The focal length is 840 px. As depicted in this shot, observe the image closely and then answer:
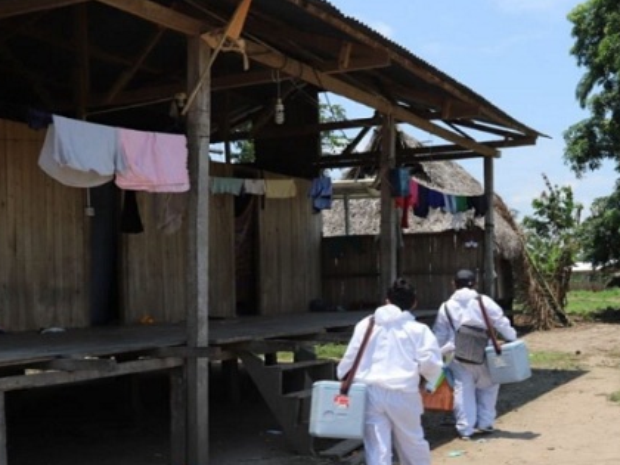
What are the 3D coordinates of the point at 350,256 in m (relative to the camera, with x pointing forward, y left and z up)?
(15.42, -0.75, -0.43)

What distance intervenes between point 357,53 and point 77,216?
3.66m

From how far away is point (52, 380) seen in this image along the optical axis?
623 cm

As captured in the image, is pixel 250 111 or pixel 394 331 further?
pixel 250 111

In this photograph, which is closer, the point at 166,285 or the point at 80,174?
the point at 80,174

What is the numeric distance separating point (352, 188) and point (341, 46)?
7.10m

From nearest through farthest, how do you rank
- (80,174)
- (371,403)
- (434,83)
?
(371,403)
(80,174)
(434,83)

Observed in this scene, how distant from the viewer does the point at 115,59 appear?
1051 centimetres

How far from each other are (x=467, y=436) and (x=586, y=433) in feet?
4.11

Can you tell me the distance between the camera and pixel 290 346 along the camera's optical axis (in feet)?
27.8

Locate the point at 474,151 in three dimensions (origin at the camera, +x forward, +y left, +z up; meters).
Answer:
(14.60, -2.88, 1.42)

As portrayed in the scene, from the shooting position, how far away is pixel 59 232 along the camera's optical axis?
9.53m

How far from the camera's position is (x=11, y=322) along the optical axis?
8936 mm

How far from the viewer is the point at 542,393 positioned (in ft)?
36.9

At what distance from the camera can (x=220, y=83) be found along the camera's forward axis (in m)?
9.85

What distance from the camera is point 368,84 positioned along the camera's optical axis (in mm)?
11300

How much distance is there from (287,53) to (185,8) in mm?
1730

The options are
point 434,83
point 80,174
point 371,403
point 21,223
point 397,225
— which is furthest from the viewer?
point 397,225

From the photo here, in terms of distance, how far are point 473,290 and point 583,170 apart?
17.3 meters

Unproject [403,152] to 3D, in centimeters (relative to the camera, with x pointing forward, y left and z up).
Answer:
(1503, -168, 143)

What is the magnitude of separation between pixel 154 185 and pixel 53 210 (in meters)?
2.32

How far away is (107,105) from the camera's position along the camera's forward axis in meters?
10.2

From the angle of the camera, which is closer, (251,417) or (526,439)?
(526,439)
